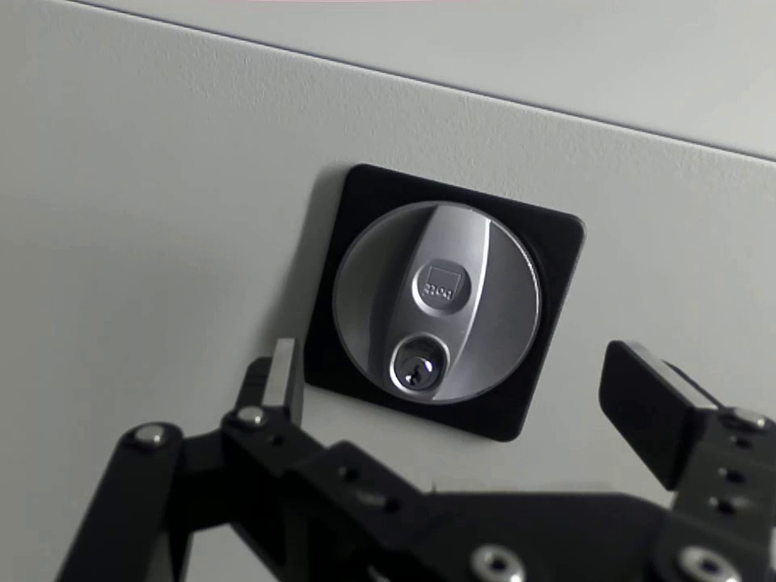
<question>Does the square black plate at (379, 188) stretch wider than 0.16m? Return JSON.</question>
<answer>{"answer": false}</answer>
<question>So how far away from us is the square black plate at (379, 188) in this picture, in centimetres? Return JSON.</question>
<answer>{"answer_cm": 20}</answer>
